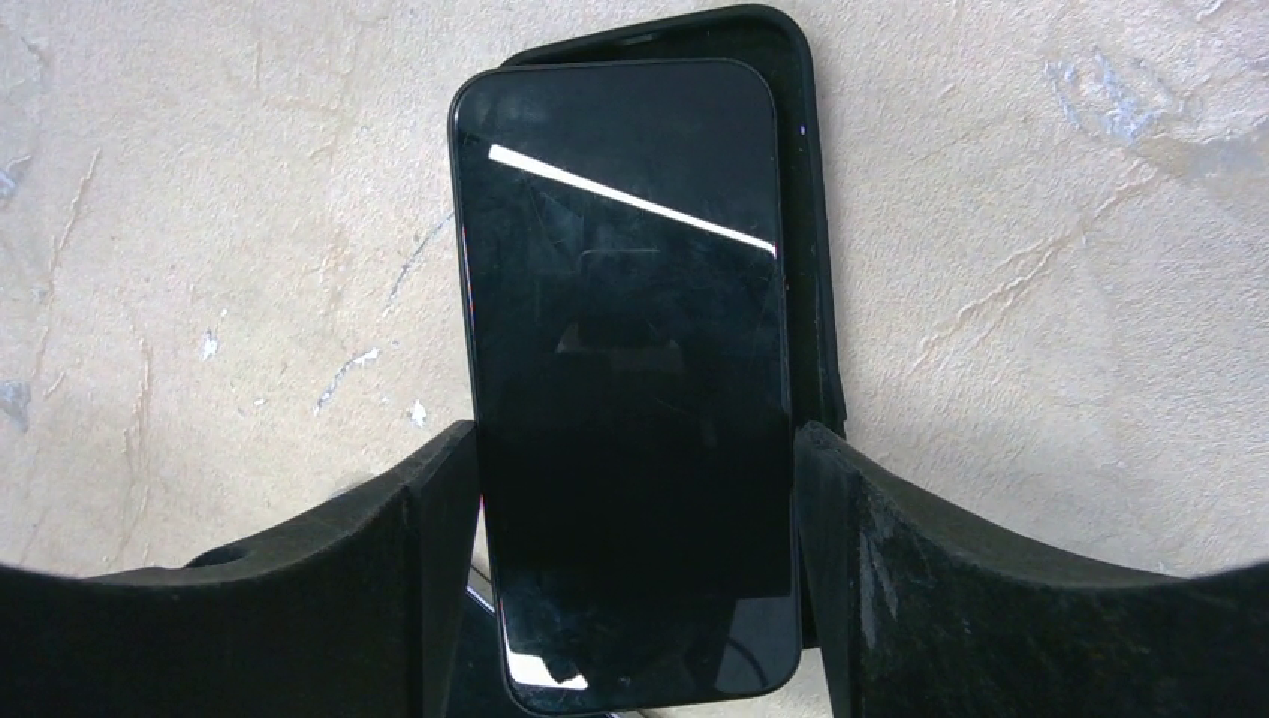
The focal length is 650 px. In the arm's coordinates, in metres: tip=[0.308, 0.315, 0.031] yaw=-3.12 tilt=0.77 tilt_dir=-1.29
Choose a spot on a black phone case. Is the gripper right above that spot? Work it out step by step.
Black phone case: at (747, 33)
Where the gripper would land: (639, 436)
Error right in the image ≈ 0.022 m
Error up in the image ≈ 0.089 m
Image right, in the arm's axes = (cos(yaw), sin(yaw)) = (cos(-3.12), sin(-3.12)) = (-1.000, -0.022)
Image up, in the arm's axes = (-sin(yaw), cos(yaw)) = (0.022, -1.000)
Move = error right × image right + error up × image up = 0.022 × (-1.000, -0.022) + 0.089 × (0.022, -1.000) = (-0.020, -0.089) m
Goal = tip + move = (0.308, 0.315) + (-0.020, -0.089) = (0.288, 0.226) m
Length of the move = √((-0.020)² + (-0.089)²) = 0.091 m
Lined up (within 0.02 m)? 0.091 ≥ 0.02, so no
